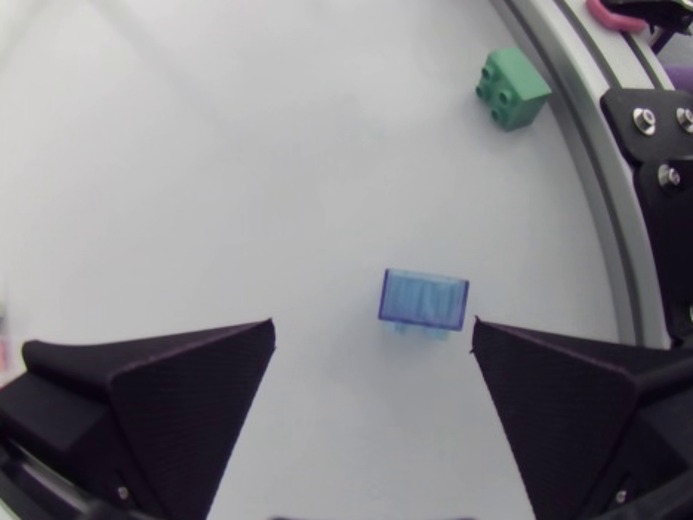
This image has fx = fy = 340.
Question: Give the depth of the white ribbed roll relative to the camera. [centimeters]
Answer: I don't see any white ribbed roll in this image.

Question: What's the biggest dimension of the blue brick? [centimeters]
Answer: Around 3.1 cm, longest side.

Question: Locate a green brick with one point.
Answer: (513, 86)

